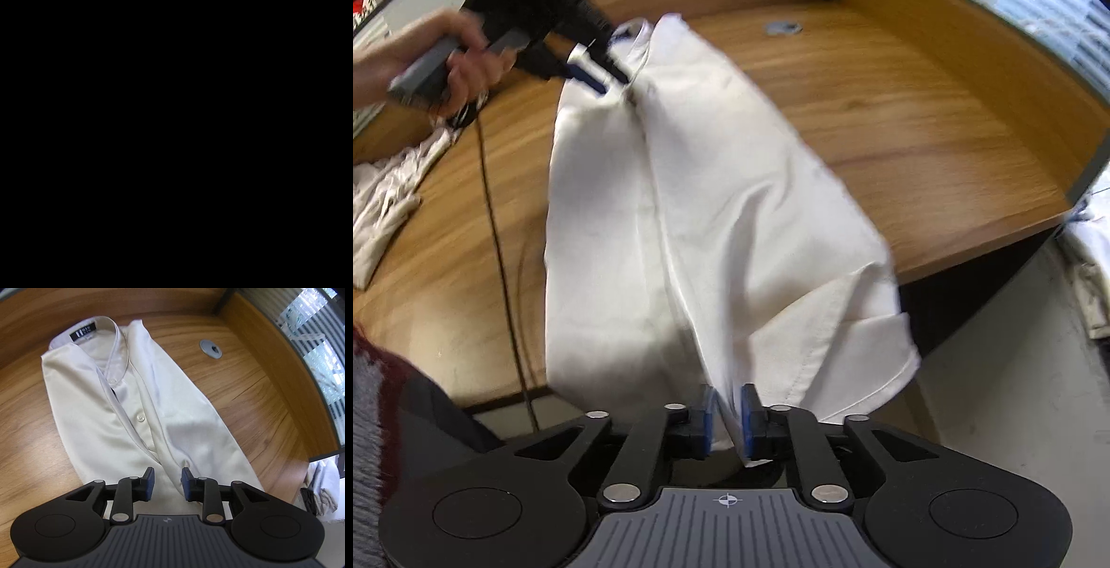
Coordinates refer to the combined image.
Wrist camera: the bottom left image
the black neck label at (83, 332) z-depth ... 214 millimetres.
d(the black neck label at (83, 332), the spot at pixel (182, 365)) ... 194 millimetres.
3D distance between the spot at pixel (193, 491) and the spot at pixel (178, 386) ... 177 millimetres.
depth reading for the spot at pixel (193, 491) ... 95 millimetres.
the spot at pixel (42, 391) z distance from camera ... 181 millimetres.
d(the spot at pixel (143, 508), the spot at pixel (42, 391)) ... 218 millimetres.
